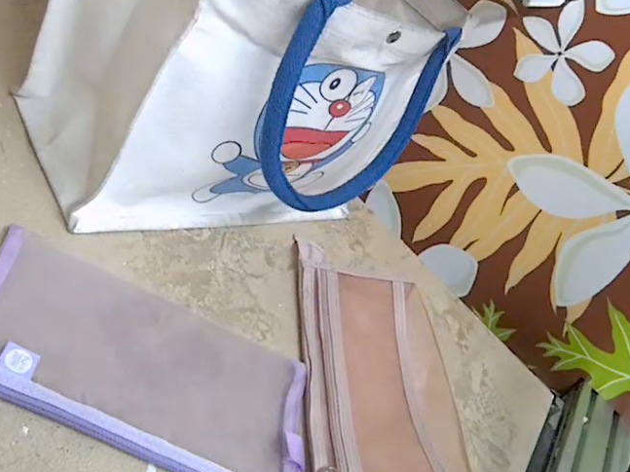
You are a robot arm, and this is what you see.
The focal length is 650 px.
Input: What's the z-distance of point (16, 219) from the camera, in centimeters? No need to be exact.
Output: 45
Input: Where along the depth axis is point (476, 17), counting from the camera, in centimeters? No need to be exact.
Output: 70
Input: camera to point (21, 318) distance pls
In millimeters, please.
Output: 402
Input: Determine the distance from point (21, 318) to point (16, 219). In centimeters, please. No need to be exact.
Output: 8
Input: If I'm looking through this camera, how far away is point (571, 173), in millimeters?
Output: 693
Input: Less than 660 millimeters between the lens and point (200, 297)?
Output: Yes
